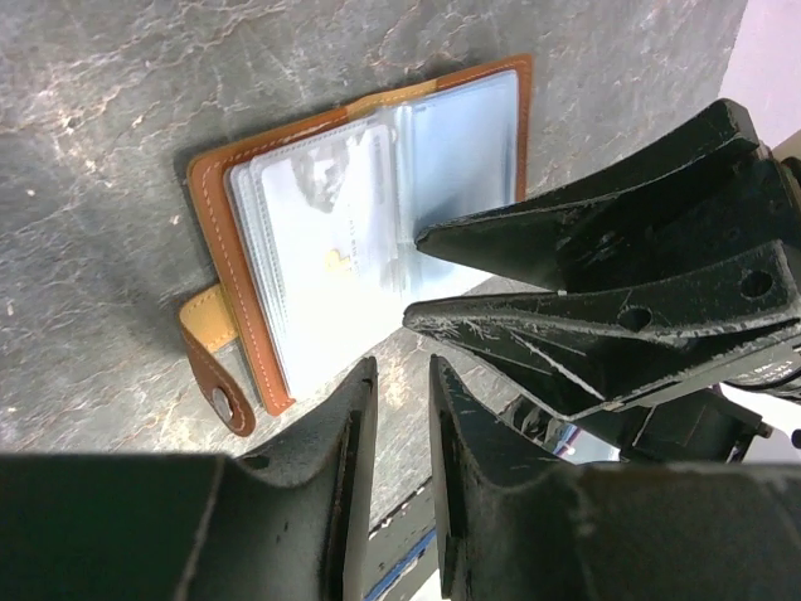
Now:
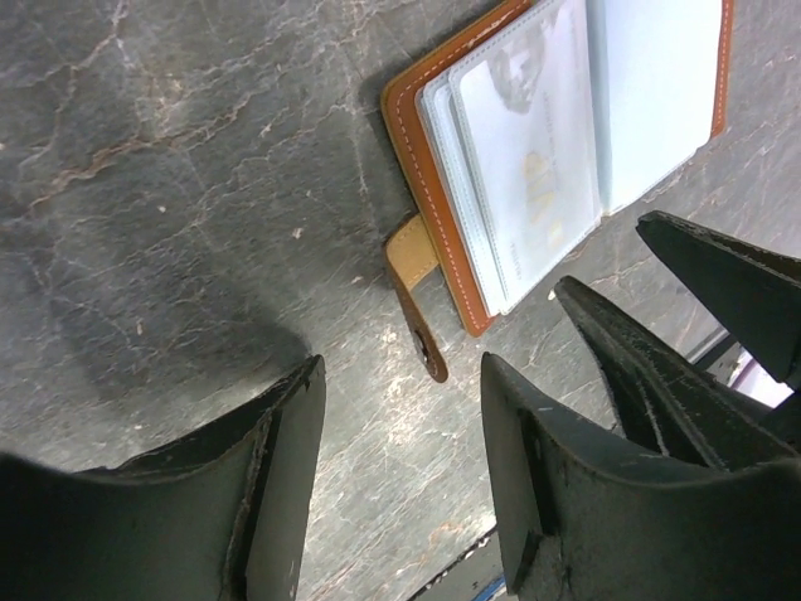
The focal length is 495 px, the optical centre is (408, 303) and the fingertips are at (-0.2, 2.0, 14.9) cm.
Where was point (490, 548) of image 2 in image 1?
[392, 529]
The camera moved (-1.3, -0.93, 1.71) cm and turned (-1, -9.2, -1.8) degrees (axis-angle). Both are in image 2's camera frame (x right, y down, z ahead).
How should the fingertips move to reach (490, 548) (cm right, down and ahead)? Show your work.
In image 1: (392, 529)
Lens distortion: small
Corrected for the turn = (392, 529) rotated by (1, 9.2, 1.8) degrees = (465, 521)
Disparity in y = 521 - 548 = -27 px
Pixels from centre = 521 - 303 = 218 px
Depth = (focal length · move down - pixels from centre · move ahead) / disparity = (495 · (-0.93) - 218 · 1.71) / (-27) = (-460.35 - 372.78) / (-27) = -833.13 / (-27) = 30.9 cm
Right of the camera = (x - centre x) · depth / focal length = (490 - 408) · 30.9 / 495 = 5.1 cm
Down from the camera = (y - centre y) · depth / focal length = (548 - 303) · 30.9 / 495 = 15.3 cm
Offset = (right, down, depth) - fingertips = (5.1, 15.3, 30.9) - (-0.2, 2.0, 14.9) = (5.3, 13.3, 16.0) cm
Would the fingertips close on that exact spot? no
